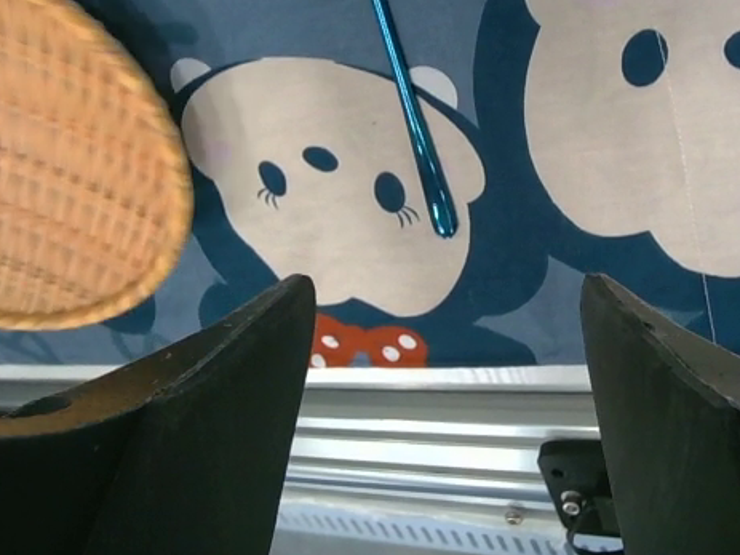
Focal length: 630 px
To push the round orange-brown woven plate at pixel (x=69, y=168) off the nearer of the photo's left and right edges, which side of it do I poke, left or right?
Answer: right
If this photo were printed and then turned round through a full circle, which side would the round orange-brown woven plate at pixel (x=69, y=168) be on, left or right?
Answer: left
